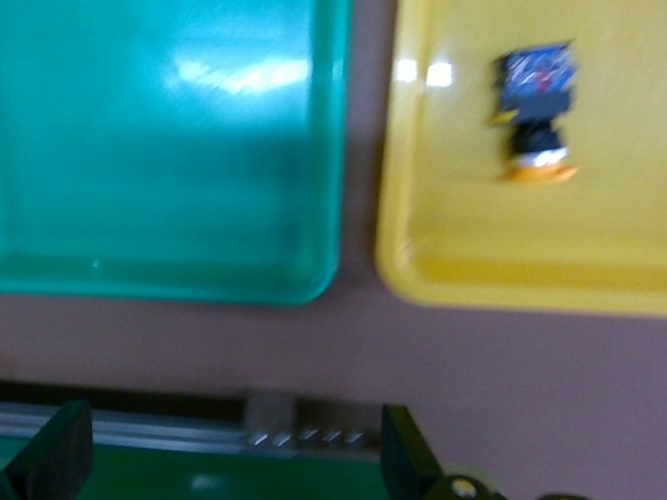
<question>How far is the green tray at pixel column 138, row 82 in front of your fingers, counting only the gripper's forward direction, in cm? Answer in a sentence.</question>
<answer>The forward distance from the fingertips along the approach axis to the green tray at pixel column 138, row 82 is 16.8 centimeters.</answer>
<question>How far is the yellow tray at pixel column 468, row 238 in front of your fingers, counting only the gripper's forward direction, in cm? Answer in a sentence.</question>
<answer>The forward distance from the fingertips along the approach axis to the yellow tray at pixel column 468, row 238 is 17.4 centimeters.</answer>
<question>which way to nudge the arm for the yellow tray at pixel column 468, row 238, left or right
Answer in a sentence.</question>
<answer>The lateral correction needed for the yellow tray at pixel column 468, row 238 is to the right.</answer>
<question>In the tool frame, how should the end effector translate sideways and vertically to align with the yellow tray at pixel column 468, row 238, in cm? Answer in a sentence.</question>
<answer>In the end effector's frame, pointing the fingers straight at the yellow tray at pixel column 468, row 238 calls for a shift of 14.4 centimeters right and 3.9 centimeters up.</answer>
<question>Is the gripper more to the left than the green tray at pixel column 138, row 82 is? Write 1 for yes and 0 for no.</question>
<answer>0</answer>
